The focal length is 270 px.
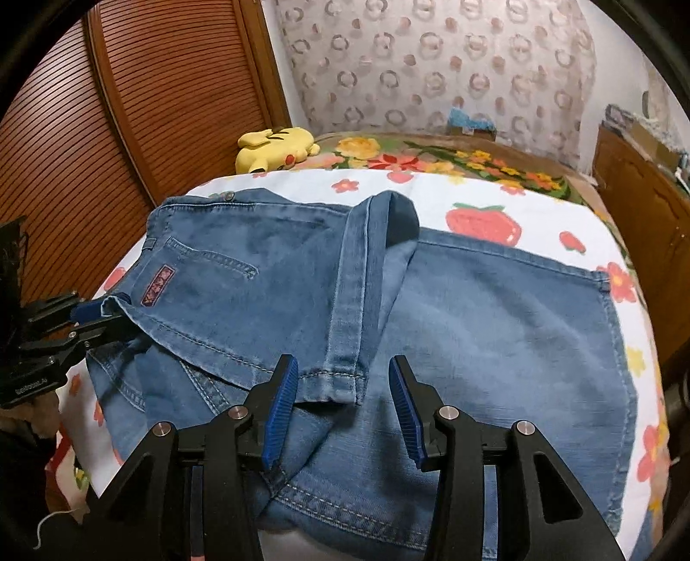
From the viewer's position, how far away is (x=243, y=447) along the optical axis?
0.068 m

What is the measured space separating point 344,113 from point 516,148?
4.139ft

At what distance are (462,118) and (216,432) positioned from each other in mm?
1997

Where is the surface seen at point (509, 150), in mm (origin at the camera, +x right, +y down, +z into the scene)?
(816, -709, 1012)

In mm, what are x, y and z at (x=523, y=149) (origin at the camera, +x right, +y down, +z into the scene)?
(1237, -997, 1354)

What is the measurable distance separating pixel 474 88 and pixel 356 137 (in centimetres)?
96.4

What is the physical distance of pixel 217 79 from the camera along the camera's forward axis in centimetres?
72.9

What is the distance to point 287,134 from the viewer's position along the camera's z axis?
3.418 ft

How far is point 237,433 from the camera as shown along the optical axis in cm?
7.1

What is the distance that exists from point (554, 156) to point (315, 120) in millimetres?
1794

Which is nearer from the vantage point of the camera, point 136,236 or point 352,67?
point 136,236

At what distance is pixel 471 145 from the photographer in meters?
1.059

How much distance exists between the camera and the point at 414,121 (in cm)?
160.1

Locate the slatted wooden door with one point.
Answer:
(129, 108)

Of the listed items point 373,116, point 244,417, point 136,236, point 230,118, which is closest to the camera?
point 244,417

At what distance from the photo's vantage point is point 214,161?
2.881 ft

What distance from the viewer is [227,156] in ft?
3.039

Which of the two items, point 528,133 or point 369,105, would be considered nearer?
point 528,133

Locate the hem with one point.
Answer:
(332, 381)
